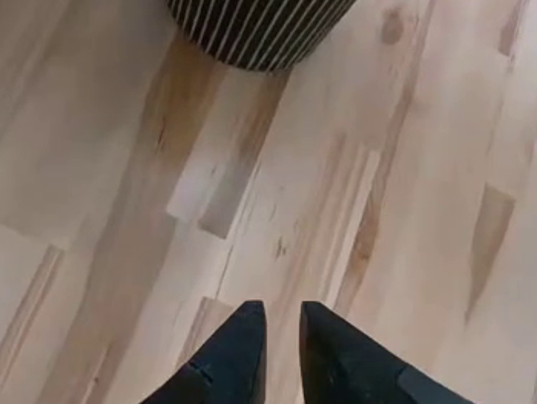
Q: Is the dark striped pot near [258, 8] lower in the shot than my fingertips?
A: No
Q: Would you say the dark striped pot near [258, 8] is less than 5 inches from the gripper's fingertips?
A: No
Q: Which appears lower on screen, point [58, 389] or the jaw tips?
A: Point [58, 389]
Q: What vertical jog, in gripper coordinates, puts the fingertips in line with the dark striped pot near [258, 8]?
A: Up by 3.3 inches
